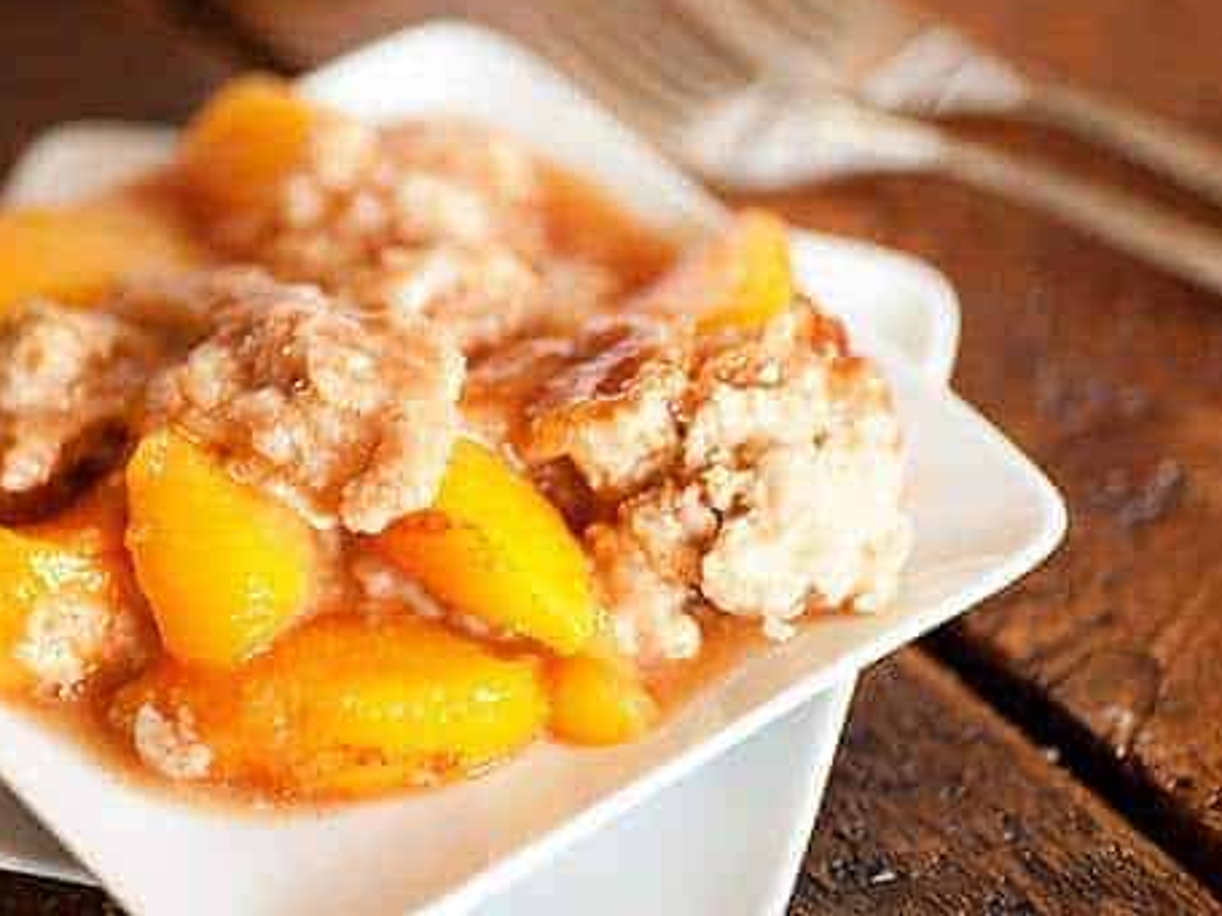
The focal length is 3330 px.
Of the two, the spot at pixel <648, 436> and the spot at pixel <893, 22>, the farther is the spot at pixel <893, 22>.
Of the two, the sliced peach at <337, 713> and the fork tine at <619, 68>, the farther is the fork tine.
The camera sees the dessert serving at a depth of 41.2 centimetres.
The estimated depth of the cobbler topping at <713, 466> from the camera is 41.3 centimetres.
